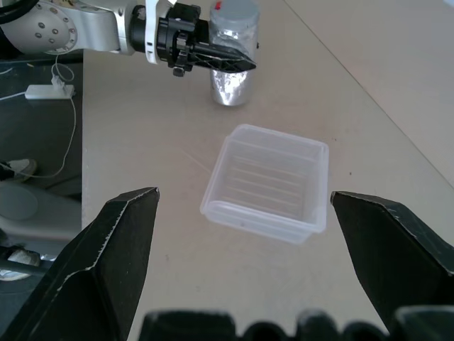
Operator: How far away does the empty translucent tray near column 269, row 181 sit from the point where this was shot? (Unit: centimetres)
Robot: The empty translucent tray near column 269, row 181 appears at a camera distance of 30.2 cm.
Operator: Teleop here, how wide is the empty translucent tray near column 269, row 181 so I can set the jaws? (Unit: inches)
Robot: A grasp on the empty translucent tray near column 269, row 181 requires a jaw opening of about 4.3 in.
